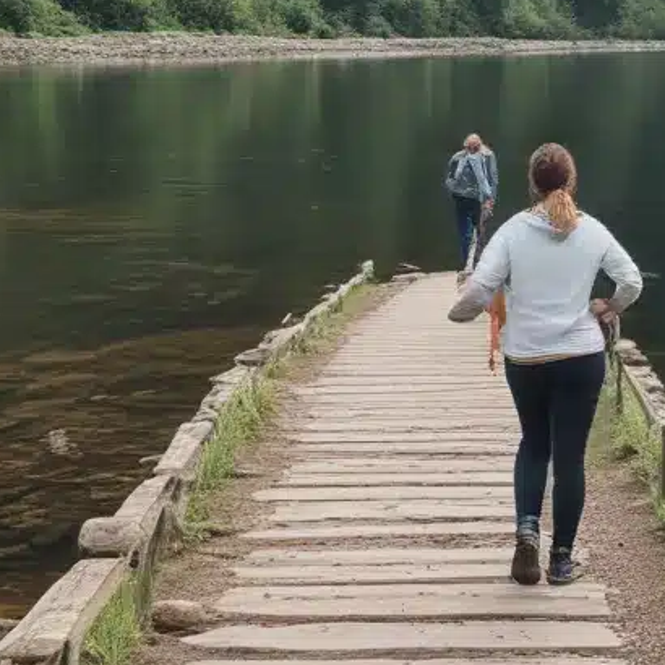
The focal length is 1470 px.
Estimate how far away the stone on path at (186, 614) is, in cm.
680.5
